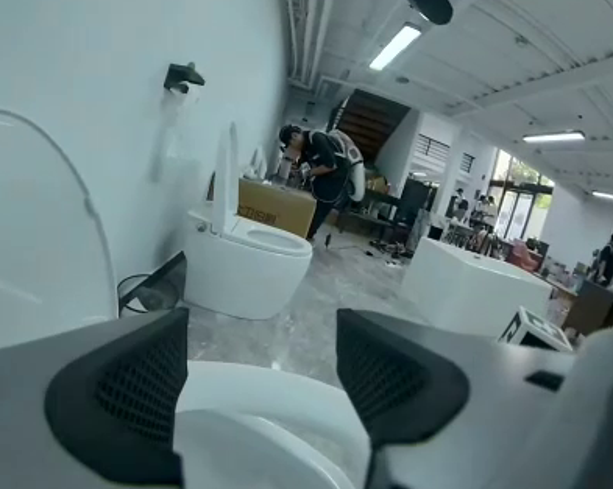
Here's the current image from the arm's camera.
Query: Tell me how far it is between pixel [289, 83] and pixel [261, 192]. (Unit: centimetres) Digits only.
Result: 378
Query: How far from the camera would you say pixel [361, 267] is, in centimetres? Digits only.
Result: 276
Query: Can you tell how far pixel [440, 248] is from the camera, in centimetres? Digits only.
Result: 210
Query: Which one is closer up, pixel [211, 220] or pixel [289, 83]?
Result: pixel [211, 220]
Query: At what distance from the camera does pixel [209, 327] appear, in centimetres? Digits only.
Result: 108
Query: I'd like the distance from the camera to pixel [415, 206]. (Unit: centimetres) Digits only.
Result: 467
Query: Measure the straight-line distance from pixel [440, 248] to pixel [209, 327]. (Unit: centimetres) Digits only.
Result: 199
